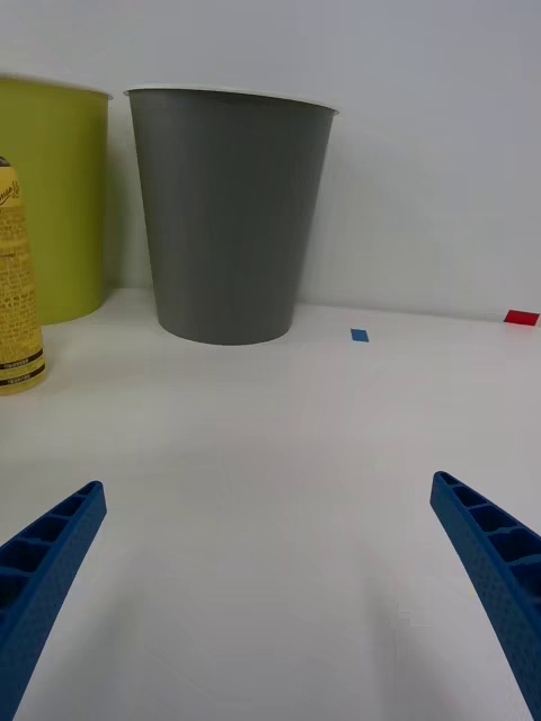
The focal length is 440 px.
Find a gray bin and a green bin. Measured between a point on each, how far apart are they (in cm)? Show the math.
Gray bin: at (231, 220), depth ≈ 40.7 cm
Green bin: at (51, 197), depth ≈ 42.4 cm
Offset across the image ≈ 17.8 cm
Depth offset = 42.4 - 40.7 = 1.7 cm
Distance = √(offset across the image² + depth offset²) = √(17.8² + 1.7²) = 17.9 cm
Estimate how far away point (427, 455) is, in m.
0.320
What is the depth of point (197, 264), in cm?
42.9
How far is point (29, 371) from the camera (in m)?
0.346
